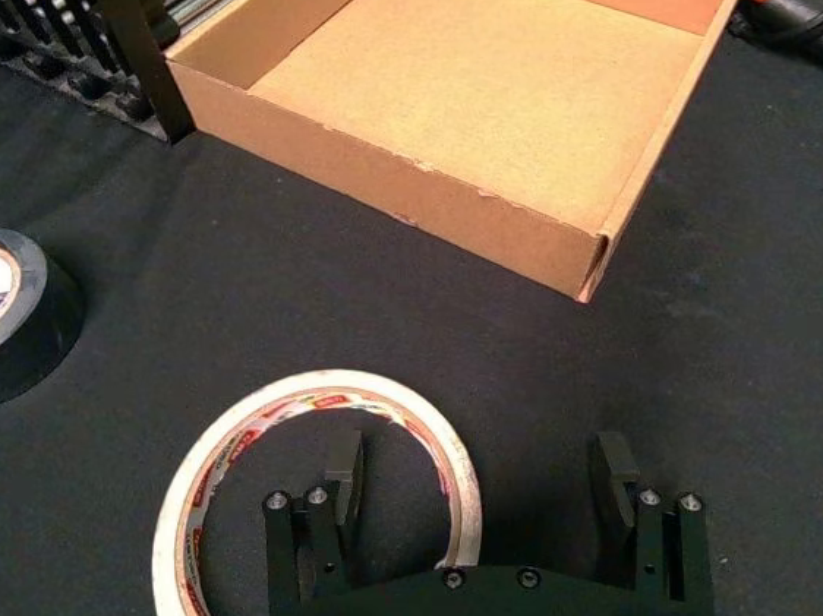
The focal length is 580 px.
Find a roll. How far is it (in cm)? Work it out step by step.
Location: (34, 300)
Opposite edges: (35, 242), (35, 384)
Size in the image = 384 - 242 = 142 px
True size ≈ 4.9 cm
Depth = focal length * true size / size in the image = 580 * 4.9 / 142 = 20.0 cm
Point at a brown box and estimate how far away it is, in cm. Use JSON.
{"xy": [482, 76], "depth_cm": 29.1}
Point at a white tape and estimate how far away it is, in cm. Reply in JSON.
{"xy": [319, 391], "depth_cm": 19.0}
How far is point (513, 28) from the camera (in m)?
0.314
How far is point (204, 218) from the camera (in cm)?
23.9
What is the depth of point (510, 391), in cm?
19.6
